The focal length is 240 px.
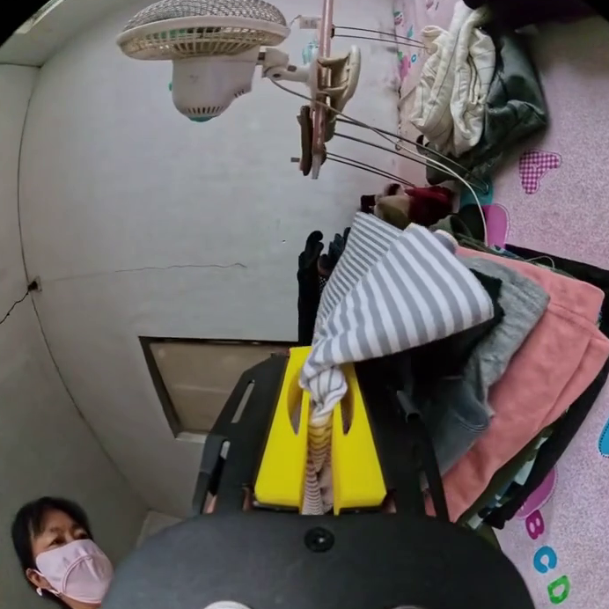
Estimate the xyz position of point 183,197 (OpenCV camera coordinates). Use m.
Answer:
(-0.685, -0.630, 1.271)

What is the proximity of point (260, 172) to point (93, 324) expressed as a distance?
1.655 meters

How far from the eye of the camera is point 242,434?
69mm

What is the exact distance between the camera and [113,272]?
4.578 feet

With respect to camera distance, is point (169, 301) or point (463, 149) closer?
point (463, 149)

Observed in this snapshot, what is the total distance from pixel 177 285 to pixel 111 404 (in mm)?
1525

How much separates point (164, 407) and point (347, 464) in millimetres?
2300

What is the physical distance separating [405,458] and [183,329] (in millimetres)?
1721

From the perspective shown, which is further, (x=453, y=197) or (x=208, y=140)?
(x=208, y=140)

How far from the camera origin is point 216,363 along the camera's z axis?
168.1 cm

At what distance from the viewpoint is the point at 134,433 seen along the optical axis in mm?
1936

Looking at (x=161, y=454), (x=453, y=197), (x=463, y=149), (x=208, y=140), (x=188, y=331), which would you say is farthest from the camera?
(x=161, y=454)

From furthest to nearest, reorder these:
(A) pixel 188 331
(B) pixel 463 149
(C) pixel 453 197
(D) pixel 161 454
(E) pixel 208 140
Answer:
(D) pixel 161 454
(A) pixel 188 331
(E) pixel 208 140
(C) pixel 453 197
(B) pixel 463 149

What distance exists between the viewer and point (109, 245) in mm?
1330

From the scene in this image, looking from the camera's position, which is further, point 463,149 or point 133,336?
point 133,336

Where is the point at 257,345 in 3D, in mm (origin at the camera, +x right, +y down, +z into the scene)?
(-319, 269, 1626)

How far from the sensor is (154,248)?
1.361 metres

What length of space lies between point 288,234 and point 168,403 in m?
1.749

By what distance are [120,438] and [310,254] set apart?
281.1 centimetres

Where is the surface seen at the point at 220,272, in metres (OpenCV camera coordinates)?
(-0.497, -0.199, 1.426)

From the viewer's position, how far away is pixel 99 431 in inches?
77.11

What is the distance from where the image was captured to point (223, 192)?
1.278 meters

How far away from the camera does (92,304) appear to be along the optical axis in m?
1.470
